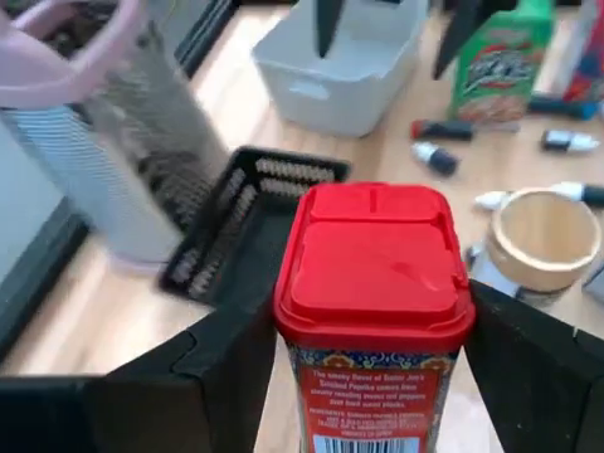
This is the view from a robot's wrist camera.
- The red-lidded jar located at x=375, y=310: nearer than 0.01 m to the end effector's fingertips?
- nope
